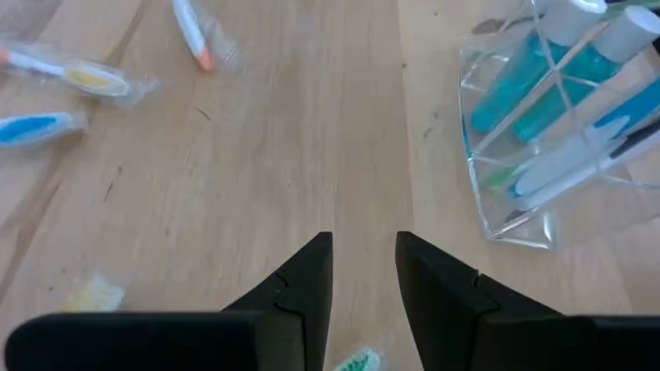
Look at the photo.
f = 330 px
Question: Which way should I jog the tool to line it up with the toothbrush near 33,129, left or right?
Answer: Left for the toothbrush near 33,129.

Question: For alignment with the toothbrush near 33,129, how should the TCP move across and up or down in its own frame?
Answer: Shift 6.0 in left and 1.0 in up.

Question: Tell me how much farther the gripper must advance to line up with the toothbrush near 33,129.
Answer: 2.4 in.

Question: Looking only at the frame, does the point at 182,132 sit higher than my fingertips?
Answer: Yes.

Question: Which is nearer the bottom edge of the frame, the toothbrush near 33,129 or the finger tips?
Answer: The finger tips are nearer the bottom of the frame than the toothbrush near 33,129.

